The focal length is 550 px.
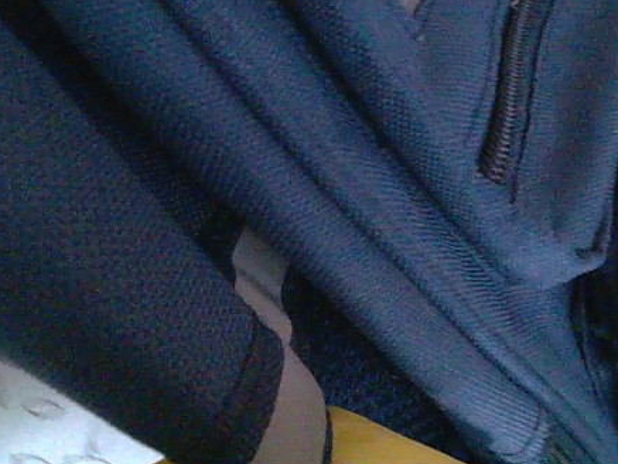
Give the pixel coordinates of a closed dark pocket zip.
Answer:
(515,65)

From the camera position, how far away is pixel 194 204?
0.099 metres

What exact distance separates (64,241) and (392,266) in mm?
70

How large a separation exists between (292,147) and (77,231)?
49 mm

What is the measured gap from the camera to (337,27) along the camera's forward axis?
0.100 meters

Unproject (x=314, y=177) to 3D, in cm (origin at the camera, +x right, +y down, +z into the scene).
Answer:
(0.1, -1.0, 10.1)

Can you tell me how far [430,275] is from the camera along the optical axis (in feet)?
0.373

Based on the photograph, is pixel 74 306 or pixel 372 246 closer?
pixel 74 306

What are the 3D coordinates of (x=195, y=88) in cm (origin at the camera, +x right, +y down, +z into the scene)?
(-1.8, -2.3, 8.9)

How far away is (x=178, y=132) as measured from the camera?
3.58 inches

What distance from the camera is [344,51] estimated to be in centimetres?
10.2

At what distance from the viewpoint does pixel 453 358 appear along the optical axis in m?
0.118

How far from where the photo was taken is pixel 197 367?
0.201 feet

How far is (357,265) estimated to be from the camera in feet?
0.348

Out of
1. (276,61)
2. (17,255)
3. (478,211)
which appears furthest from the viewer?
(478,211)

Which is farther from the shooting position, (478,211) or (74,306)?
(478,211)

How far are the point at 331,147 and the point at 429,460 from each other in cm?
5.6
